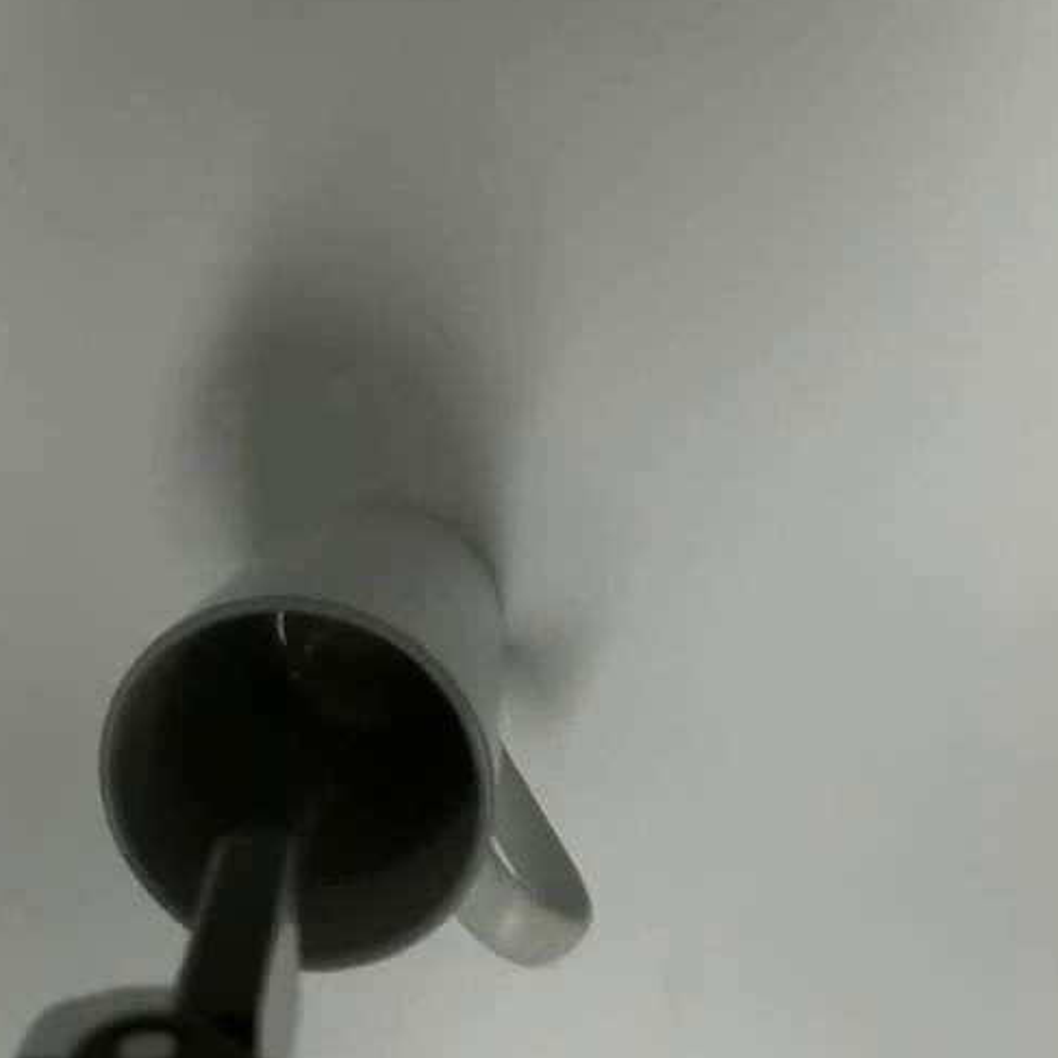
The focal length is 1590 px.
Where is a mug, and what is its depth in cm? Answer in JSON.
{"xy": [305, 715], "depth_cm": 45.7}
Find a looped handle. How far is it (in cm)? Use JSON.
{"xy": [526, 896], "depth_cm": 36.8}
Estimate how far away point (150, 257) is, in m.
0.428
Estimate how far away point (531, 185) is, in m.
0.410
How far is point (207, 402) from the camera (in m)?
0.441
